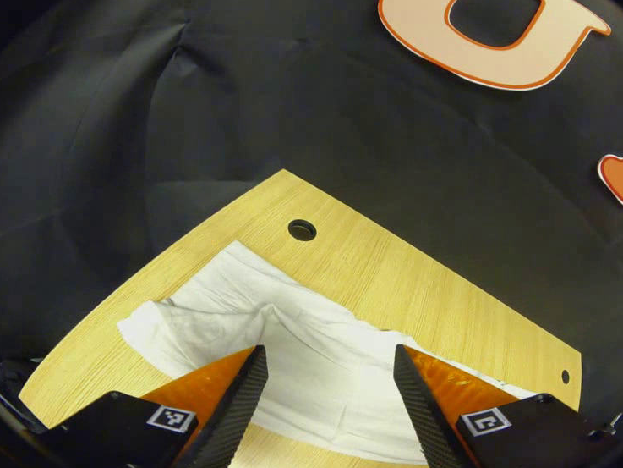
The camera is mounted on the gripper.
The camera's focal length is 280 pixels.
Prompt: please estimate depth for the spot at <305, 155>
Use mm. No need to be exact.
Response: 537

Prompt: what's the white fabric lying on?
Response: it's lying on a light wood-grain tabletop.

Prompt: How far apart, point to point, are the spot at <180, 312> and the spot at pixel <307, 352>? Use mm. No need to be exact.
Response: 180

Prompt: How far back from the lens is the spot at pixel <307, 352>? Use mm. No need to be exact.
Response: 332

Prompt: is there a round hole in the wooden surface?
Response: yes, there's a round dark hole near one corner of it.

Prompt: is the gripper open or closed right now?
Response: the gripper is open, with a clear gap between its fingers.

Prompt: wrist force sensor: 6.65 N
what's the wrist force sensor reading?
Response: it's reading 6.65 N.

